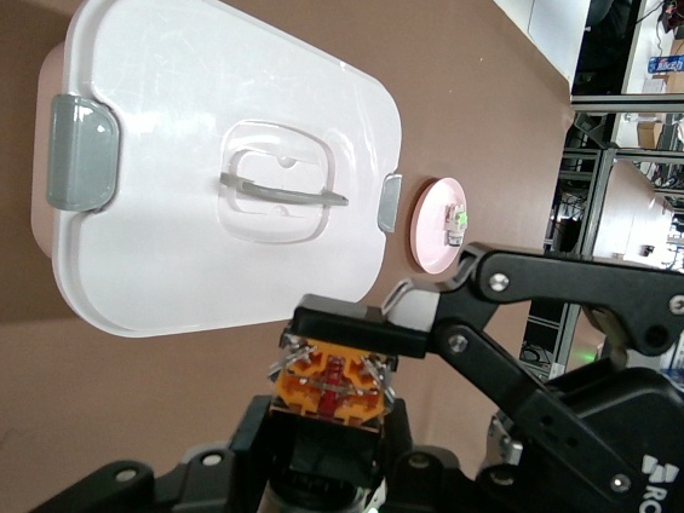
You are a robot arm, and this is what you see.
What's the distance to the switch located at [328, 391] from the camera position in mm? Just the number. 128
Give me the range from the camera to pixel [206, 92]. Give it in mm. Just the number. 326
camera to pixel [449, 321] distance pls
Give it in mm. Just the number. 129
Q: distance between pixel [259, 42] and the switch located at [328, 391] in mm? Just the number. 298
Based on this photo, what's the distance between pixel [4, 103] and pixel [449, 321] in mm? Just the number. 403
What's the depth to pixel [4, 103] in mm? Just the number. 371
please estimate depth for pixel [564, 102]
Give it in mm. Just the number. 1319
